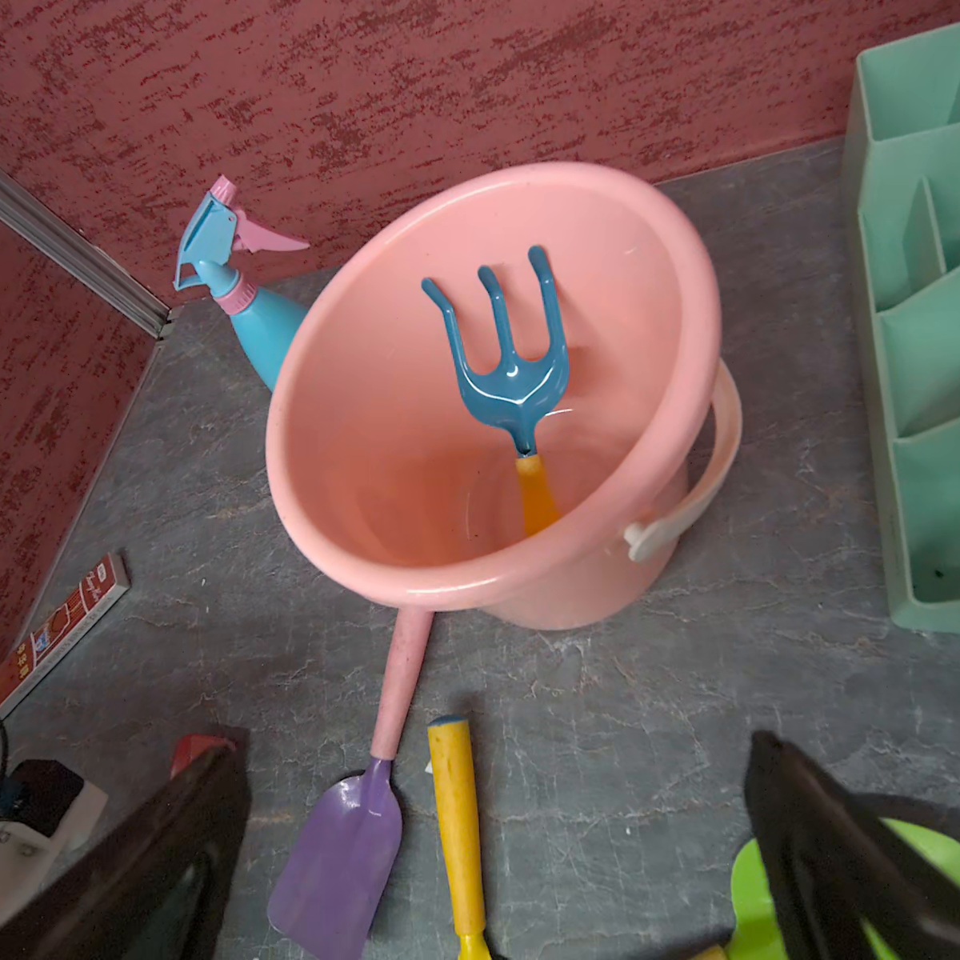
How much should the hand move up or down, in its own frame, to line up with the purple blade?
Around 27.8 centimetres down, I think.
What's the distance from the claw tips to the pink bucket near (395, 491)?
My estimate: 24.5 centimetres.
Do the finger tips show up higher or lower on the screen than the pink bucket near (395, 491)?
The finger tips are lower in the picture.
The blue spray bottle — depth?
Approximately 43.1 centimetres.
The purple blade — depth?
32.9 centimetres.
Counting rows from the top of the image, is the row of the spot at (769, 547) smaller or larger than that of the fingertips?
The row number is smaller for the spot at (769, 547).
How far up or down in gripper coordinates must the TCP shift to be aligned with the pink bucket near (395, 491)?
The gripper should go 7.0 centimetres down.
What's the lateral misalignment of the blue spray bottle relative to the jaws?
18.1 centimetres to the left, more or less.
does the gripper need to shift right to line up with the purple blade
no
